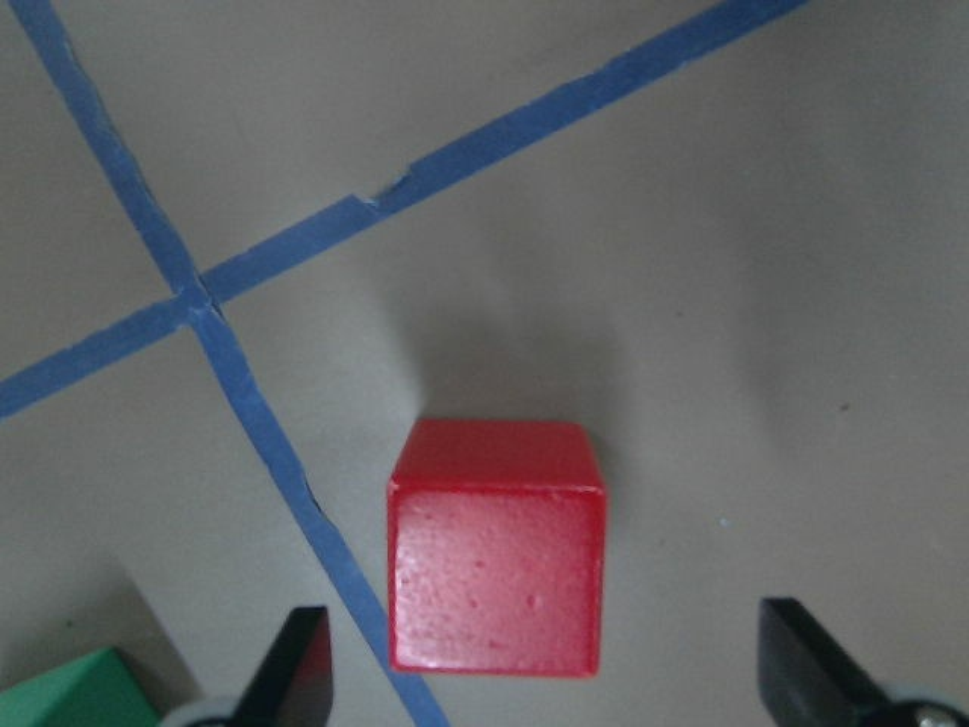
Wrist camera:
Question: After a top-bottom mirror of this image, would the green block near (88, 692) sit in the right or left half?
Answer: left

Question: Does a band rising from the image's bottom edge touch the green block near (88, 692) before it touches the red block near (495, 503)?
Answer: yes

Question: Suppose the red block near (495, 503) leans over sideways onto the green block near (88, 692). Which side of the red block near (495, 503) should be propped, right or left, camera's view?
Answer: left

